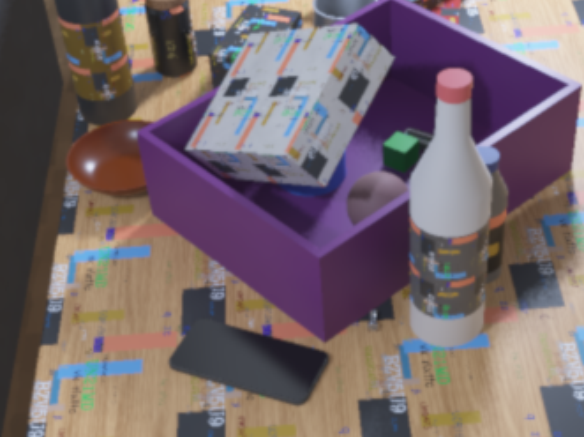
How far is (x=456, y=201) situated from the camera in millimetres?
1090

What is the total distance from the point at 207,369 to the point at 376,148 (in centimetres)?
40.7

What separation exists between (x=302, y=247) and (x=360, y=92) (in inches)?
7.25

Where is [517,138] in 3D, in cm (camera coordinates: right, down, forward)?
(24.5, -8.7, 129.9)

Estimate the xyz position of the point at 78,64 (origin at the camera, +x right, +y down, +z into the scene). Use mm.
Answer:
(-266, -192, 1495)

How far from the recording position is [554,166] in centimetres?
138.6

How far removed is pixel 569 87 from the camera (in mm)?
1338

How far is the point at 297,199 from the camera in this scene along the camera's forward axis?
4.606 ft

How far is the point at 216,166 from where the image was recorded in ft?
4.461

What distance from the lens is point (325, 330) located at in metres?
1.216

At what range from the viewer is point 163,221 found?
54.78 inches

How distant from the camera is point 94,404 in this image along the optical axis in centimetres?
118.4
